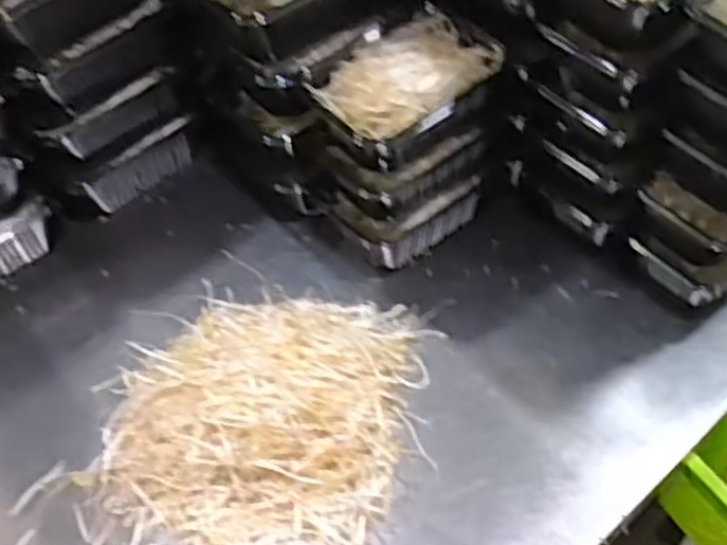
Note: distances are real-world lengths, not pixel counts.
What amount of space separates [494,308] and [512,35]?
0.264 m

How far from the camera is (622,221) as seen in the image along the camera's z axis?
78.3 cm

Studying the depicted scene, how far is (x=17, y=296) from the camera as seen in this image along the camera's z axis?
89.4cm

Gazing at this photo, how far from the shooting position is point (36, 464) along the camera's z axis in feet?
2.527

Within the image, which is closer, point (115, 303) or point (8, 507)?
point (8, 507)

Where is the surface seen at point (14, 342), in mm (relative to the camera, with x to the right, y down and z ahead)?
(-349, 77, 860)

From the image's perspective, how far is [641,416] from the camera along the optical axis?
716 millimetres

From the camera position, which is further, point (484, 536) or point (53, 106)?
point (53, 106)

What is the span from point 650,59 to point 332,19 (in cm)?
32.4

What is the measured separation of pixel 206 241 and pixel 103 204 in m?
0.129

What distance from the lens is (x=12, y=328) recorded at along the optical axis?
0.872 m

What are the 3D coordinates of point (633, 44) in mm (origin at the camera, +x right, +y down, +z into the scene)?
(220, -182, 650)

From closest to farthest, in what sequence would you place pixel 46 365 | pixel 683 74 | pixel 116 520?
1. pixel 683 74
2. pixel 116 520
3. pixel 46 365

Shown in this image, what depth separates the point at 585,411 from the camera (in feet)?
2.384

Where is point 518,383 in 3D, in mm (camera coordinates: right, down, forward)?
(151, 109, 753)

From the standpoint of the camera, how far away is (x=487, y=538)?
25.74 inches

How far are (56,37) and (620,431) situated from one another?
0.638 m

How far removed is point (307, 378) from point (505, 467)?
0.646 feet

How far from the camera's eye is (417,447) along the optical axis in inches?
27.97

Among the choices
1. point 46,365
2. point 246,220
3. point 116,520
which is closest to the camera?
point 116,520

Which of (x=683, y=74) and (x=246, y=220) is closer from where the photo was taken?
(x=683, y=74)

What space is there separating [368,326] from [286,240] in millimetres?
172

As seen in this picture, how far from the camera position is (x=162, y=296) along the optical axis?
0.870 metres
